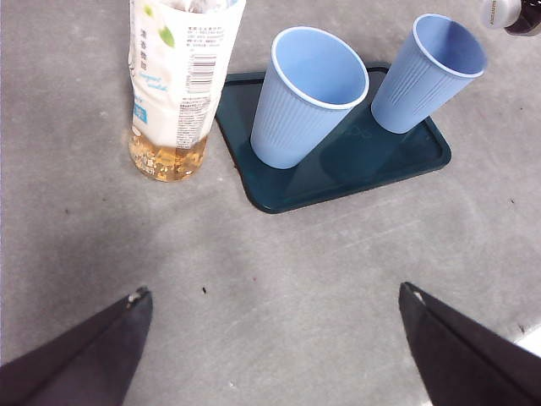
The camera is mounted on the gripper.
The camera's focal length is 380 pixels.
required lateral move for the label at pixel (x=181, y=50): Left
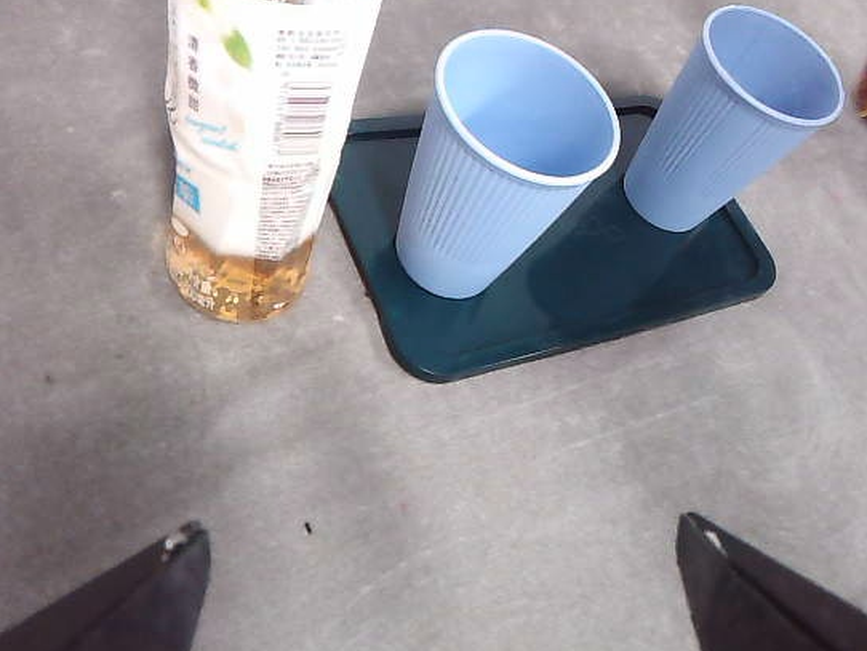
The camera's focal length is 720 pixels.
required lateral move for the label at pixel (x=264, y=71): Left
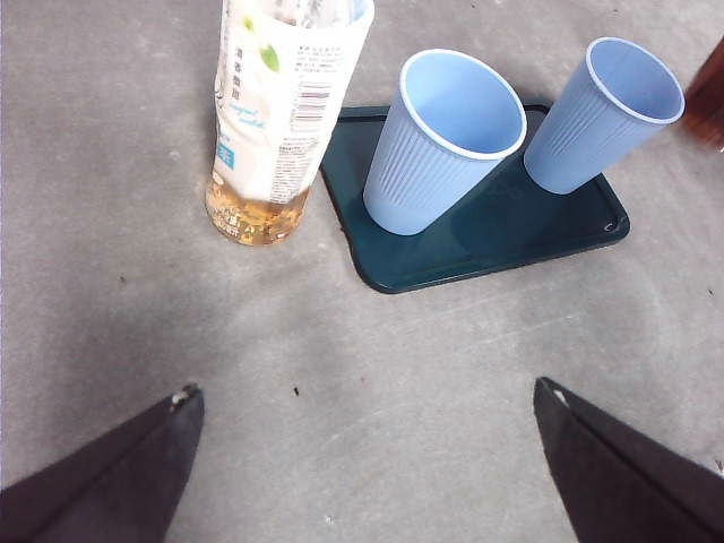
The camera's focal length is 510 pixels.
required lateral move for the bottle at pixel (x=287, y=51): Left
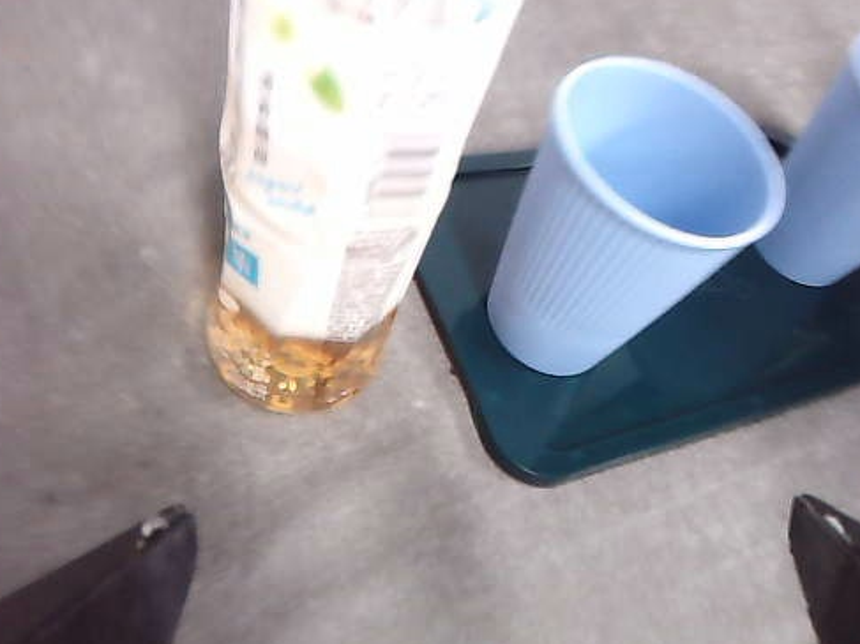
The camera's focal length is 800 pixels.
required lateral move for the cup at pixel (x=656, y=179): Right
